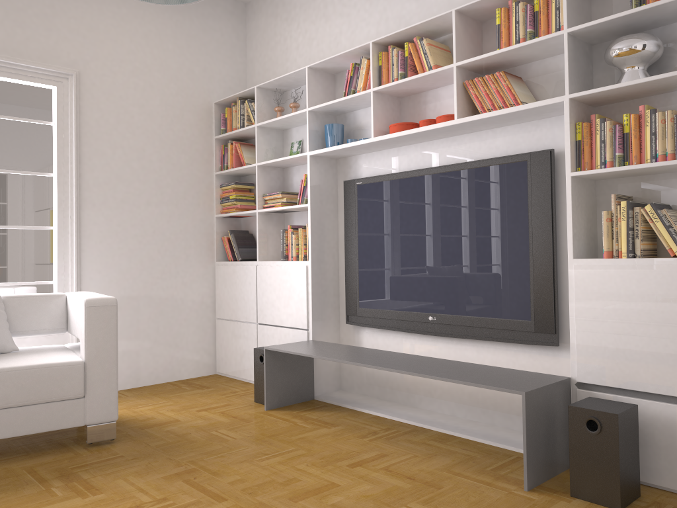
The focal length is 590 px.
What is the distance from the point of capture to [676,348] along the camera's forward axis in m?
2.53

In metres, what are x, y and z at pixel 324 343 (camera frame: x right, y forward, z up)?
(-0.10, 4.14, -0.72)

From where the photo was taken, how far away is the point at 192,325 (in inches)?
203

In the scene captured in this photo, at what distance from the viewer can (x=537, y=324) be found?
10.6 feet

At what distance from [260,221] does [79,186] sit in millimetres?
1425

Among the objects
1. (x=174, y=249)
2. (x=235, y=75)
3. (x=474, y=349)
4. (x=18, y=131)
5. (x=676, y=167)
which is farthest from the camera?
(x=235, y=75)

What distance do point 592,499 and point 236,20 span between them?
4896 mm

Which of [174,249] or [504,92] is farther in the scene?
[174,249]

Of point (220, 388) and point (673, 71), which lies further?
point (220, 388)

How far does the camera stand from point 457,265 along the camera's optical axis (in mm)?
3630

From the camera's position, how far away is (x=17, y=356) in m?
3.35

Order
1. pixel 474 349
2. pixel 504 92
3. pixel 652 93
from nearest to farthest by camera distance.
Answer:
pixel 652 93 → pixel 504 92 → pixel 474 349

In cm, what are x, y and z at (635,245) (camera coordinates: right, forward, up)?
(139, 273, -2)

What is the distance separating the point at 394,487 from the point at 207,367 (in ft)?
9.74

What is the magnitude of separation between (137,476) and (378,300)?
1934mm

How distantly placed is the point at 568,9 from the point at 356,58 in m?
1.66

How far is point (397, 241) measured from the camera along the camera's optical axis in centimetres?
399

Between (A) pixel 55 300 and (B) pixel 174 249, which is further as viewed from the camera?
(B) pixel 174 249

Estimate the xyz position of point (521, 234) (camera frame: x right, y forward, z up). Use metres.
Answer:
(1.03, 3.31, 0.04)

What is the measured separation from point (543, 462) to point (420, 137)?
2.05 meters

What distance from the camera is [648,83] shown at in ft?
8.73

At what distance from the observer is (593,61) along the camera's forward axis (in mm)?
3099

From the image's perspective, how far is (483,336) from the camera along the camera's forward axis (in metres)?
3.51
